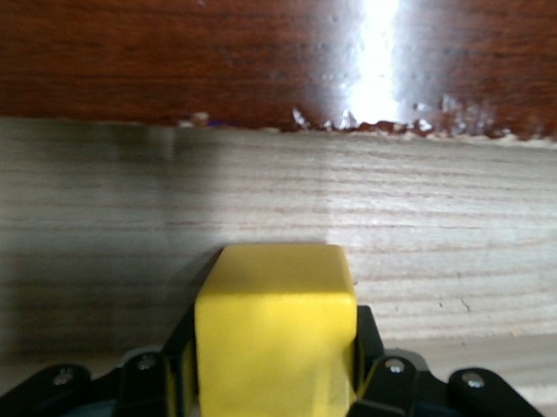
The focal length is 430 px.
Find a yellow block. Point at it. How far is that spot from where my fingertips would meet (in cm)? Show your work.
Where the fingertips would meet: pixel (283, 328), depth ≈ 16.4 cm
Yellow block: pixel (276, 315), depth ≈ 12.8 cm
Forward = object depth - fingertip depth = 12.8 - 16.4 = -3.6 cm
Right of the fingertips ≈ 0.0 cm
Down from the fingertips ≈ -1.7 cm
Distance = sqrt(forward^2 + right^2 + down^2) = sqrt((-3.6)^2 + 0.0^2 + (-1.7)^2) = 4.0 cm
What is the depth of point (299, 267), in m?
0.149
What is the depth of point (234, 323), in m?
0.128
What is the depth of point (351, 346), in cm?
13.1
